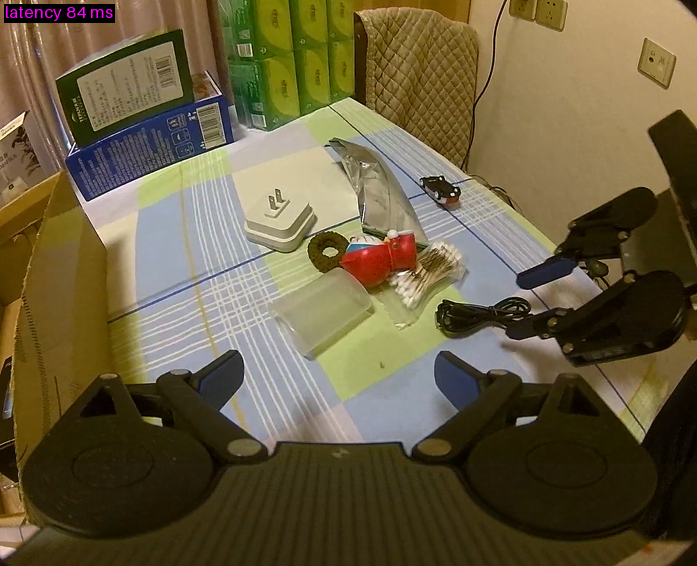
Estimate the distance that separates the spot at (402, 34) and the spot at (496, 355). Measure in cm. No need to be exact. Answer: Just about 71 cm.
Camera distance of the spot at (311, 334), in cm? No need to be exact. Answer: It's 26 cm away.
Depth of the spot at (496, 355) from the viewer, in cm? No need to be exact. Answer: Its depth is about 25 cm.
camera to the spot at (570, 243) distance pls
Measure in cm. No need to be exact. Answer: It's 20 cm away.
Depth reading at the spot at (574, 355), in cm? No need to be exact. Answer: 15 cm or so.
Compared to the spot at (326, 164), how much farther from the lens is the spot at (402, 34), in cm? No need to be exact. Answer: 16 cm, approximately.
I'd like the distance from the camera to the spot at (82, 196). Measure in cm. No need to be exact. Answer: It's 41 cm away.
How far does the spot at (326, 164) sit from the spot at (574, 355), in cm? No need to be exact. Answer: Somewhere around 38 cm.
